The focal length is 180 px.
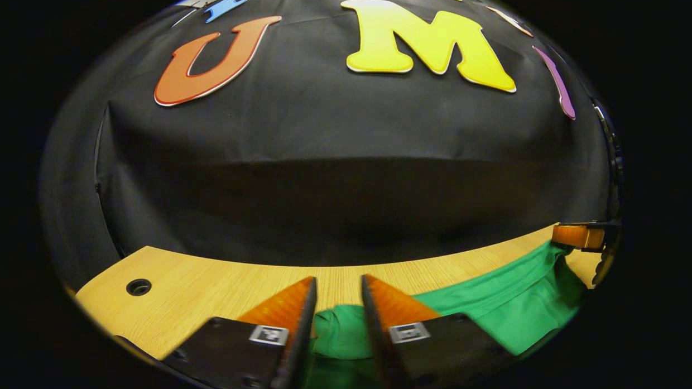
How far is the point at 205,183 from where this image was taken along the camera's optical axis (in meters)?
0.23

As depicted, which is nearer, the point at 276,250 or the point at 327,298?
the point at 327,298

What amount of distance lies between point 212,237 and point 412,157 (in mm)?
380

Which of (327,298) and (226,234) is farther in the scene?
(226,234)

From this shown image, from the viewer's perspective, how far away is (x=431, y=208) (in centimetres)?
25.5

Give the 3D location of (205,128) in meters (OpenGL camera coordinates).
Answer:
(-0.236, 0.126, -0.211)

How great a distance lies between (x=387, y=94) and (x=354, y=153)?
117 millimetres

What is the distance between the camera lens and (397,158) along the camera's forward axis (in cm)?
23.2

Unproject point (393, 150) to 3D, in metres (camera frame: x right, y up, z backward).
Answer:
(0.065, 0.067, -0.230)

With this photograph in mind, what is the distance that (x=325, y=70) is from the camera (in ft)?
0.71

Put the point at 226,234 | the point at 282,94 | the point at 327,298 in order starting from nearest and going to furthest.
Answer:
the point at 327,298
the point at 282,94
the point at 226,234

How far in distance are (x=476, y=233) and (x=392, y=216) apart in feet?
0.60

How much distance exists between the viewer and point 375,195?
0.25 meters

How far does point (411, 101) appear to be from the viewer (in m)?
0.22

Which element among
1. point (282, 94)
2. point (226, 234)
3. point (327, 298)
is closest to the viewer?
point (327, 298)

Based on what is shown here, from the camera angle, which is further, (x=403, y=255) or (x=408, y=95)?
(x=403, y=255)

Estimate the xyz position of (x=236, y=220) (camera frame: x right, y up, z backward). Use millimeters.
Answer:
(-183, -48, -257)

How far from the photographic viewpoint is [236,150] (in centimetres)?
22.5

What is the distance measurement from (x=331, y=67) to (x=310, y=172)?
0.20 meters

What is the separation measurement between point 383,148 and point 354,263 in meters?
0.21

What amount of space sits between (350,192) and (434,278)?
18.2cm

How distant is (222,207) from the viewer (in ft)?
0.82

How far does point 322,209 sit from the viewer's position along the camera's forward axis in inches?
10.08
